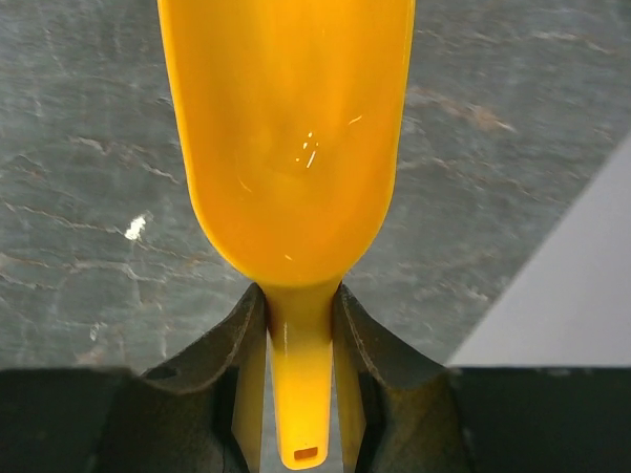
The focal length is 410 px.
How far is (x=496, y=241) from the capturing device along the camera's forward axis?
0.278 meters

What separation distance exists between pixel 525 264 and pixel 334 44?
25.3 cm

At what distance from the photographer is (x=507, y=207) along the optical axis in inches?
10.50

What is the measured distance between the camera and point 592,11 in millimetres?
221

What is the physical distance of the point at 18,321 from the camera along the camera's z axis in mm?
205

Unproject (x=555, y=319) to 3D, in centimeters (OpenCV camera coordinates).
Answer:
(19.6, 6.8, 33.6)

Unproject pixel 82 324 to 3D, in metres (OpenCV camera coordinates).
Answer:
(-0.126, 0.048, 0.217)

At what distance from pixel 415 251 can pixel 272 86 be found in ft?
0.590

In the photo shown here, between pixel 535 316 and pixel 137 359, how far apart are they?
0.294 metres

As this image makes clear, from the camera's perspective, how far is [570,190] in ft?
0.907

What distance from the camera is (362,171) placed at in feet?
0.380

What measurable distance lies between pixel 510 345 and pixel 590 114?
18.4 centimetres

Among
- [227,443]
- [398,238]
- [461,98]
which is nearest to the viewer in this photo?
[227,443]

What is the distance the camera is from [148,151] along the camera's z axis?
0.188 meters

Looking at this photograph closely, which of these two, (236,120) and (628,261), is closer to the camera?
(236,120)

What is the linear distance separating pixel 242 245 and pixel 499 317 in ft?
0.862

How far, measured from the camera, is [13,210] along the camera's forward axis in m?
0.182

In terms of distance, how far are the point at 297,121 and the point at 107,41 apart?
109 mm

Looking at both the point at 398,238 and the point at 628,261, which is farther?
the point at 628,261

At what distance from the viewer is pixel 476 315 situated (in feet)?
1.005

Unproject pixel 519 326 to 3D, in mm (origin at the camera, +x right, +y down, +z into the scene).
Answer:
(162, 72, 327)

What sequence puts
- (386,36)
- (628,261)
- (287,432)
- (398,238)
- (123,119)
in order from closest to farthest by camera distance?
(386,36)
(287,432)
(123,119)
(398,238)
(628,261)

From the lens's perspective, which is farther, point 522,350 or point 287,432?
point 522,350
